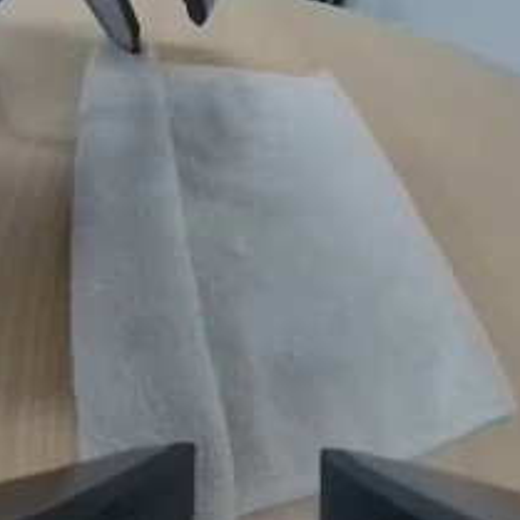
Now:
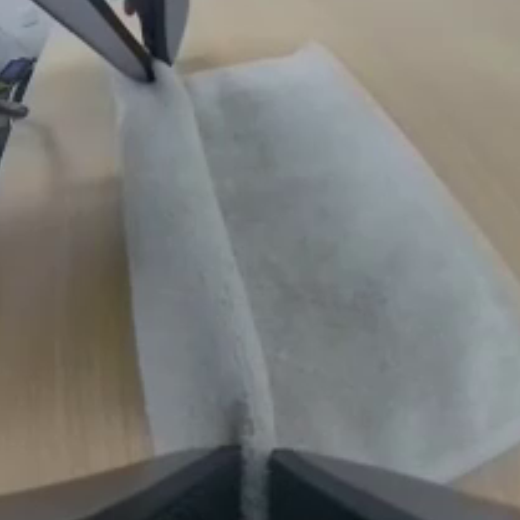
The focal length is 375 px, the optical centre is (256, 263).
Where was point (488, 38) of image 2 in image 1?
[437, 110]
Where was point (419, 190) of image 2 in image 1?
[316, 236]
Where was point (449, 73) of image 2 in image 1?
[386, 132]
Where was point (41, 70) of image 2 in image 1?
out of view
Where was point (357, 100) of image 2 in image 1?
[288, 135]
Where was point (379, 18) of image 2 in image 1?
[341, 62]
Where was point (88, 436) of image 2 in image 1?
out of view
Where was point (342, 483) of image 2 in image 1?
on the gripper
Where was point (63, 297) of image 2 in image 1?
out of view
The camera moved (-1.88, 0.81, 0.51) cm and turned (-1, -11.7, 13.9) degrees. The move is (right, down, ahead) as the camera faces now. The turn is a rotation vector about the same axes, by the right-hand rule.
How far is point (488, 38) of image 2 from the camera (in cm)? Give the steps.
In image 1: (437, 110)
Lens distortion: too large to triangulate
Depth by eye ≈ 30.8 cm
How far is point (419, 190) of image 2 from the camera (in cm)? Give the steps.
In image 1: (316, 236)
Lens distortion: too large to triangulate
Depth by eye ≈ 19.7 cm
